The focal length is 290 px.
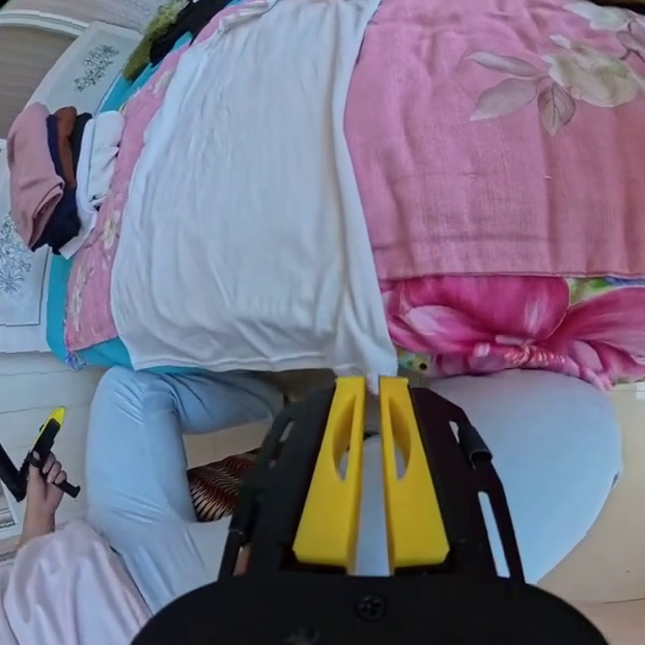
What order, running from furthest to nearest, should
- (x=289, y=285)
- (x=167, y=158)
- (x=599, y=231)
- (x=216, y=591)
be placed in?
(x=167, y=158) → (x=289, y=285) → (x=599, y=231) → (x=216, y=591)

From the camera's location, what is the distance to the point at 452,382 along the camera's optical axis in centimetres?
21.4

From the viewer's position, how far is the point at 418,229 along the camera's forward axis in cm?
18.6

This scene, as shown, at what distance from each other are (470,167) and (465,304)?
9.4 cm

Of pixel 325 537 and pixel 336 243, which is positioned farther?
pixel 336 243

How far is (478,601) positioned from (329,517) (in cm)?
3.9

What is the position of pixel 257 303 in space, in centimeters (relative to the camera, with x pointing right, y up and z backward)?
(-6.1, 1.9, -27.6)

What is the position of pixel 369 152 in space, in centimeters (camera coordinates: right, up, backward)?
(3.0, 12.7, -20.0)

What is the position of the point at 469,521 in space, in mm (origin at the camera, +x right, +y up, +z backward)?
(34, -46, -51)

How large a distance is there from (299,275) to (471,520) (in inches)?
8.63

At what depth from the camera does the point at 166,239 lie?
365 mm

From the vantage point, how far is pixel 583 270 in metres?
0.14

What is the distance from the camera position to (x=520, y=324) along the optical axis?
169 mm

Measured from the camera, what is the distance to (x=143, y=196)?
1.405 feet

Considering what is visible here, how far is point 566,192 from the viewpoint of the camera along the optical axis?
0.14 m

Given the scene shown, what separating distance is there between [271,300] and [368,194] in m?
0.12

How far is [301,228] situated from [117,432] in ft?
1.49

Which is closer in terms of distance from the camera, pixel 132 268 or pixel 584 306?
pixel 584 306

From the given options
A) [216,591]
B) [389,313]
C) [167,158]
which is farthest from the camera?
[167,158]

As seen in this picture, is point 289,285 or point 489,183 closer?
point 489,183

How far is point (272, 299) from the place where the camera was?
0.875ft

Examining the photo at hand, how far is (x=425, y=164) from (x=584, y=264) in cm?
12.4

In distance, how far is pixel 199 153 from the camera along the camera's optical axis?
34.1 centimetres
